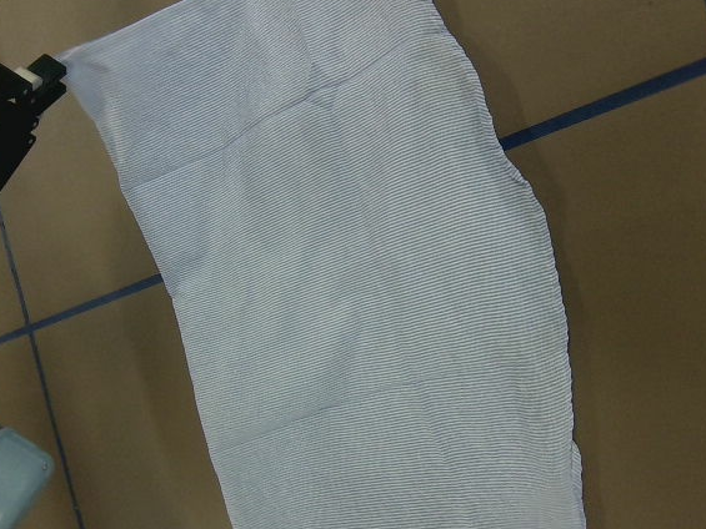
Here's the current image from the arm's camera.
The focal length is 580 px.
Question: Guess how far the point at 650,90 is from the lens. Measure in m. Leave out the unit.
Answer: 0.373

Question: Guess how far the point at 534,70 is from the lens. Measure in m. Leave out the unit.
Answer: 0.408

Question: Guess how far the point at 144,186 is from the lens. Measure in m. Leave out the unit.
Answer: 0.607

